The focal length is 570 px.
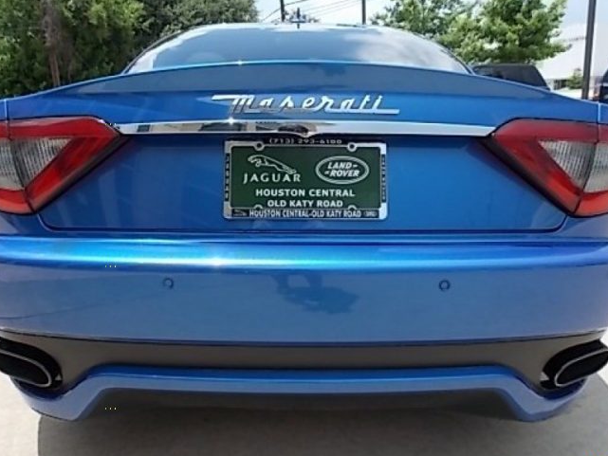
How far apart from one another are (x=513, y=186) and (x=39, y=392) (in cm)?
144

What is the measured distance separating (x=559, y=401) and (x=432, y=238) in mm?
639

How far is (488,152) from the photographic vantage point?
1538mm

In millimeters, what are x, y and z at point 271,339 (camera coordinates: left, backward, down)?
(82, -1469, 285)

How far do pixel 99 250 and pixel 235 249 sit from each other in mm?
356

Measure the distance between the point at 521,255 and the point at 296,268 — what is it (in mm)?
590

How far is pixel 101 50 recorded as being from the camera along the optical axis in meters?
25.0

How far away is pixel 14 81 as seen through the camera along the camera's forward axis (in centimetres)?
2343

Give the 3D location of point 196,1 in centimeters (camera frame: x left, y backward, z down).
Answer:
(581, -3084, -1229)

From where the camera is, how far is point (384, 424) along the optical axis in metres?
2.21

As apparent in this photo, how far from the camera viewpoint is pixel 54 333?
1.51 m

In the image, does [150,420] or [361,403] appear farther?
[150,420]

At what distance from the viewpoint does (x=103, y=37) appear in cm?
2428

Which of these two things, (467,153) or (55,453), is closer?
(467,153)

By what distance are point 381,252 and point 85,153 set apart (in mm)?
817

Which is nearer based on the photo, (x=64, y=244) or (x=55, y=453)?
(x=64, y=244)

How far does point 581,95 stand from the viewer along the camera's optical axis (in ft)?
61.2

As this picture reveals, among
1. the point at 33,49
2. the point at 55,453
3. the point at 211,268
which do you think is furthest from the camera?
the point at 33,49

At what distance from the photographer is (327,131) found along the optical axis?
4.86 feet

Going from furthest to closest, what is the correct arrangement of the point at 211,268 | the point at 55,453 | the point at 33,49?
the point at 33,49 → the point at 55,453 → the point at 211,268

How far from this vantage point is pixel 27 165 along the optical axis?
1536 millimetres

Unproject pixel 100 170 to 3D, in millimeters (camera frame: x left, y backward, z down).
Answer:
(541, -1515, -154)

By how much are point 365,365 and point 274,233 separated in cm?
42
